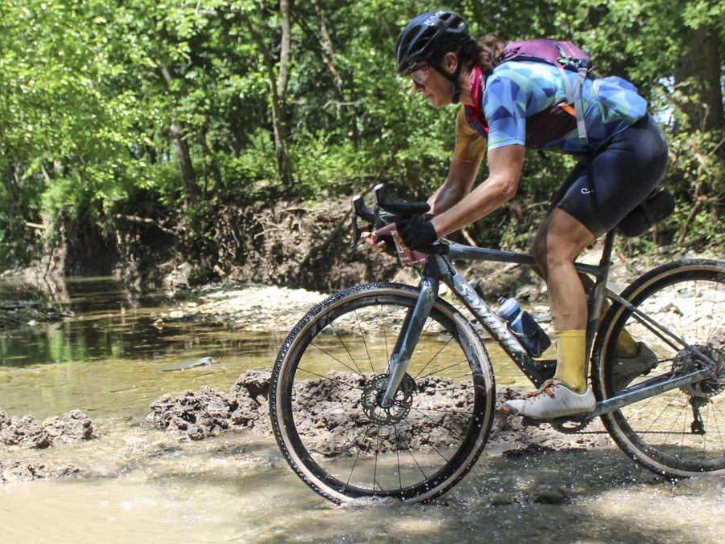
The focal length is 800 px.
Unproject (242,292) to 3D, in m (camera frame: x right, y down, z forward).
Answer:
(-2.64, 0.45, 17.77)

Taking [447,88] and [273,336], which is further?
[273,336]

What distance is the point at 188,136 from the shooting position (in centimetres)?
2235

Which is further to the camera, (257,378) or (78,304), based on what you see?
(78,304)

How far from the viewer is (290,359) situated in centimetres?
366

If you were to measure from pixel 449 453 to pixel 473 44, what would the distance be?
2129 millimetres

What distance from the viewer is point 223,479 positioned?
4.01 metres

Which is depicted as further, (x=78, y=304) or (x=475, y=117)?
(x=78, y=304)

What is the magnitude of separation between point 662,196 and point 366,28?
1458 cm

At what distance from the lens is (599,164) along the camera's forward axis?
137 inches

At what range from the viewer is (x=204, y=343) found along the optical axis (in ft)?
32.6

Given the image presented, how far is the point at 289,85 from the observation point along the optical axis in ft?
76.5

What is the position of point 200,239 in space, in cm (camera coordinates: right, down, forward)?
(-445, -90, 2227)

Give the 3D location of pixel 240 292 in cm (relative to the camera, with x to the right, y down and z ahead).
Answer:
(-268, 45, 1780)

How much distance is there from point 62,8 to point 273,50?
7.35 metres

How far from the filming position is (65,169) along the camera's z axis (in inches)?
1209

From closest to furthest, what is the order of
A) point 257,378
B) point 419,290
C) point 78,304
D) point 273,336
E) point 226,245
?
point 419,290, point 257,378, point 273,336, point 78,304, point 226,245

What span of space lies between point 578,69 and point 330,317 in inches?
61.9

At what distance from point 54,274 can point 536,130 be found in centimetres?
3135

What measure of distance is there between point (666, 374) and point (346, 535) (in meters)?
1.76

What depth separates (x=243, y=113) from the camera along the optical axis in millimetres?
24943

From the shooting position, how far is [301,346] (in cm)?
364

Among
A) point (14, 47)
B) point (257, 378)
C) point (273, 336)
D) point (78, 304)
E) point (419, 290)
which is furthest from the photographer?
point (78, 304)
